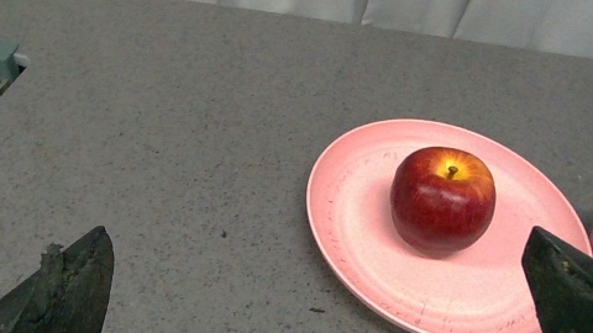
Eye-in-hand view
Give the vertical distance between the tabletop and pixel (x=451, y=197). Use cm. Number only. 7.5
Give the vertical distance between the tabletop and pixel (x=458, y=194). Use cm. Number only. 7.7
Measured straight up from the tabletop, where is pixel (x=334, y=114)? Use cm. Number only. 0.0
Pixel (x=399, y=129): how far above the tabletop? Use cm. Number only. 2.7
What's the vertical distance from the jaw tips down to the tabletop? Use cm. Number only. 24.4
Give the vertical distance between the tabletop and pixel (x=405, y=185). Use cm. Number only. 6.5
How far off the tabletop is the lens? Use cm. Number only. 32.5
